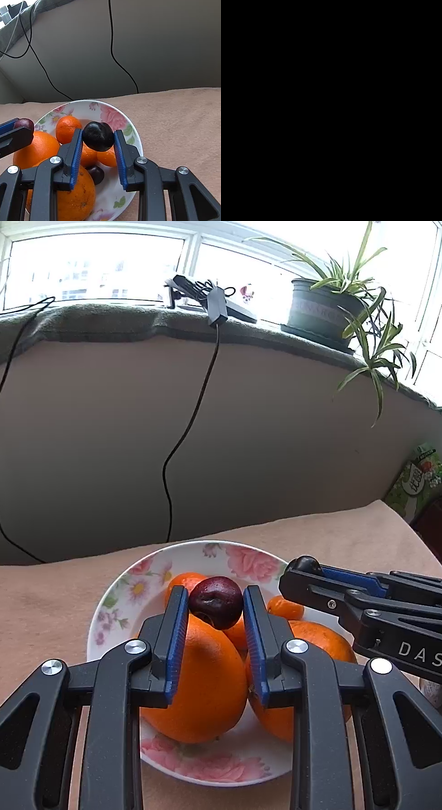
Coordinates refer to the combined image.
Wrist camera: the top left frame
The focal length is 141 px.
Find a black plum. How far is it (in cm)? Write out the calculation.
Pixel: (98, 136)
Endpoints: (82, 135), (114, 138)
Size in the image = sqrt((114 - 82)^2 + (138 - 135)^2) = 32 px
Physical size ≈ 2.6 cm
Distance = focal length * physical size / size in the image = 141 * 2.6 / 32 = 11.5 cm
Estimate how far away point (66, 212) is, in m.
0.08
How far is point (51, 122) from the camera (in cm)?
21.0
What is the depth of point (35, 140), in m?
0.14
